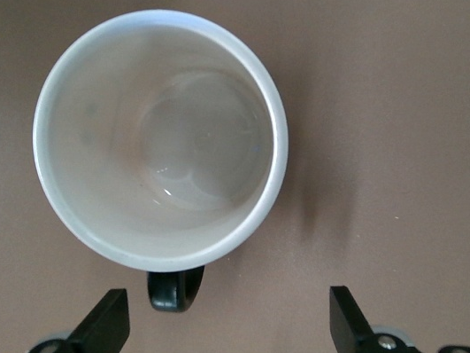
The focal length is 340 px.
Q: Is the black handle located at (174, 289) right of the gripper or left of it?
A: From the hand's current position, the black handle located at (174, 289) is to the left.
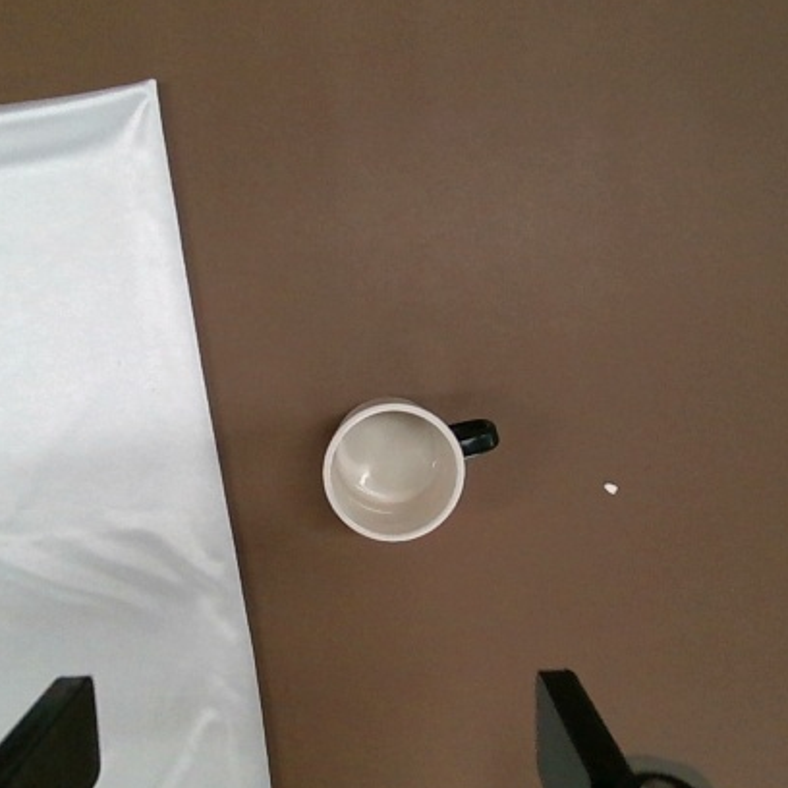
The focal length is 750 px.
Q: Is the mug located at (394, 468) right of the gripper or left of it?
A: From the hand's current position, the mug located at (394, 468) is to the right.
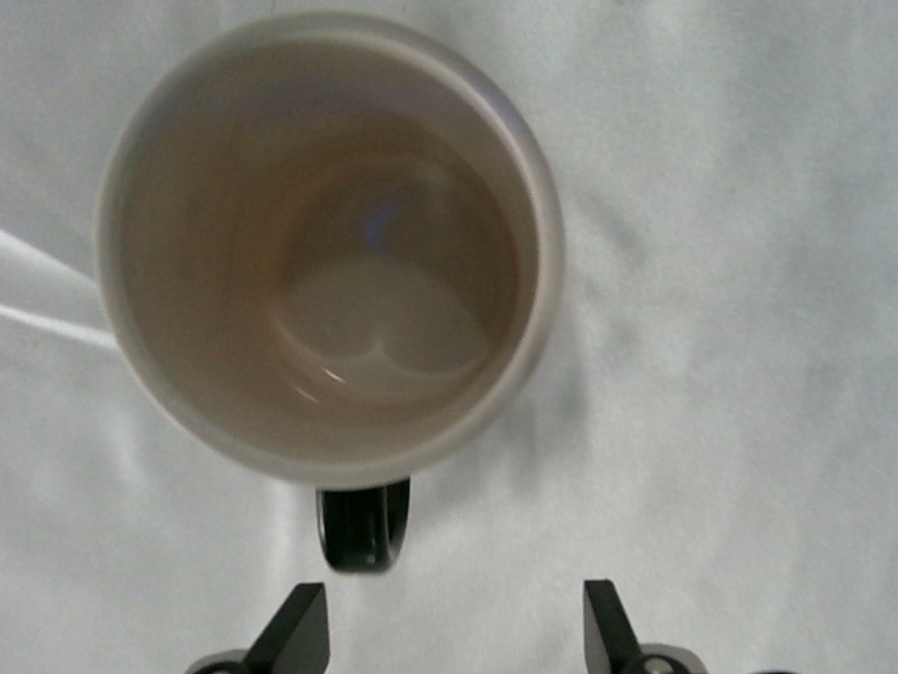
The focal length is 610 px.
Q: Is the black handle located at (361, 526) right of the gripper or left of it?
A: From the hand's current position, the black handle located at (361, 526) is to the left.
